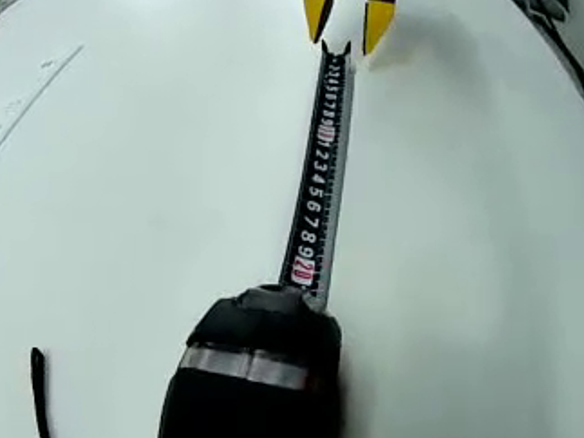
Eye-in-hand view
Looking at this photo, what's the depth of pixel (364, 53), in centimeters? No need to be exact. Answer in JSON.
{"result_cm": 31}
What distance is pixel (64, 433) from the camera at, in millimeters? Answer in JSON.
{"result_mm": 153}
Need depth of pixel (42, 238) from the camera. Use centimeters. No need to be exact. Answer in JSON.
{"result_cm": 23}
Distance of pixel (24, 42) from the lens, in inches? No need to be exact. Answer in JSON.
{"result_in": 20}
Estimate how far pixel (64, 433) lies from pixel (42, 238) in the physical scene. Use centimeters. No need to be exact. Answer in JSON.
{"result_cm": 14}
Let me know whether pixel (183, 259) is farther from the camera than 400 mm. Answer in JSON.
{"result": false}
